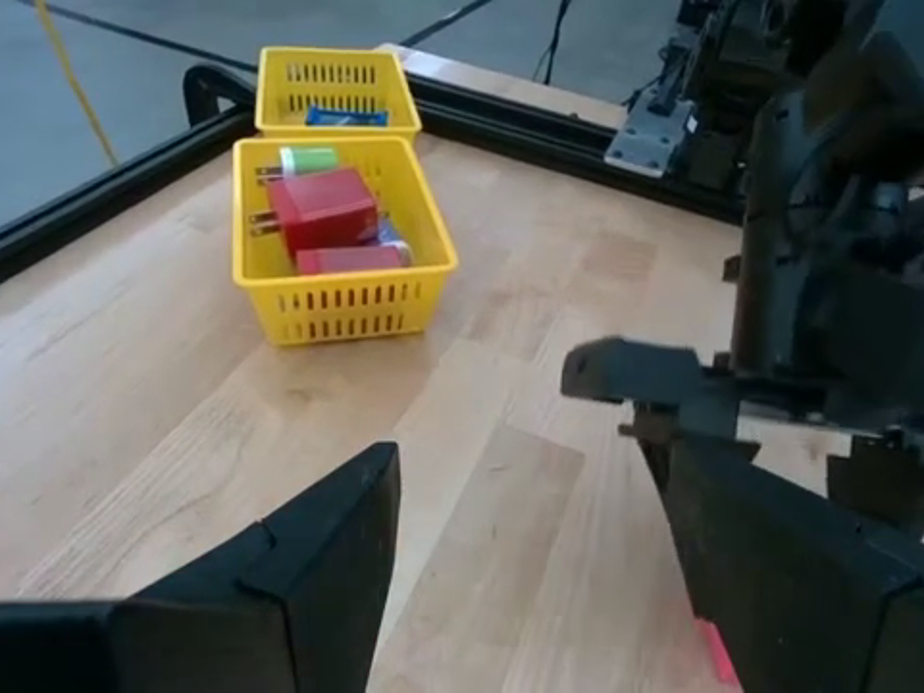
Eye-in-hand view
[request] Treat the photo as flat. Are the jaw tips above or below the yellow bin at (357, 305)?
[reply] below
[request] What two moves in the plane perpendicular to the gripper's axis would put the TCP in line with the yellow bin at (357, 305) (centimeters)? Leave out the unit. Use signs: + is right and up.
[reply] [-7.3, -3.3]
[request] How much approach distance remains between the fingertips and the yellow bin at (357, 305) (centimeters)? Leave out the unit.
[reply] 22.0
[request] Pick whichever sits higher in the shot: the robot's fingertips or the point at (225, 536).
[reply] the robot's fingertips
